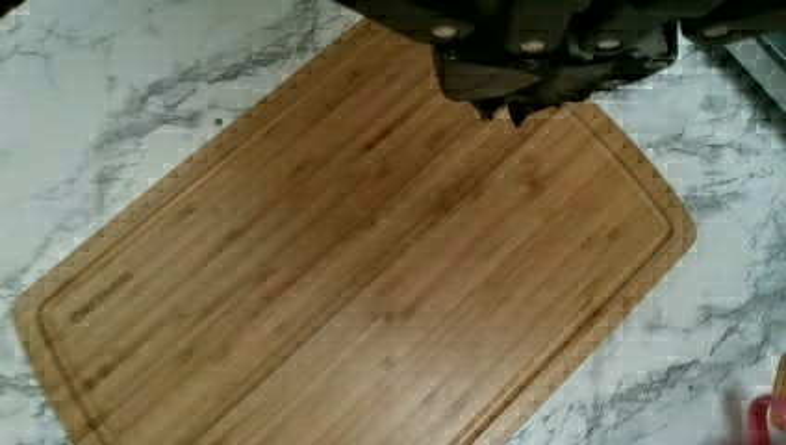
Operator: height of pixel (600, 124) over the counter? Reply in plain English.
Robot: It's 0.019m up.
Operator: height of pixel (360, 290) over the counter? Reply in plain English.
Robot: It's 0.021m up.
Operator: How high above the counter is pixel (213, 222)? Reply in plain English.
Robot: It's 0.019m up.
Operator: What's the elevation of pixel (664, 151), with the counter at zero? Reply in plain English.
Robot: It's 0.000m up.
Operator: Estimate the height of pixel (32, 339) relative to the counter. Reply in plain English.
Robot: It's 0.017m up.
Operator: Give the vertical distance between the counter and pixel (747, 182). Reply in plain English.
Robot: It's 0.000m up.
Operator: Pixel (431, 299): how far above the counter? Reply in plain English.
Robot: Its height is 0.020m.
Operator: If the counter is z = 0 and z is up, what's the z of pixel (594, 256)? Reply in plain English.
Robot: It's 0.020m up.
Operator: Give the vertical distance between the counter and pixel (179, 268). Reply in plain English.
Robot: Its height is 0.019m.
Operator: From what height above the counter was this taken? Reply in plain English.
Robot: It's 0.416m up.
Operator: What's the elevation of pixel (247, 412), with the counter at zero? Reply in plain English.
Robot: It's 0.019m up.
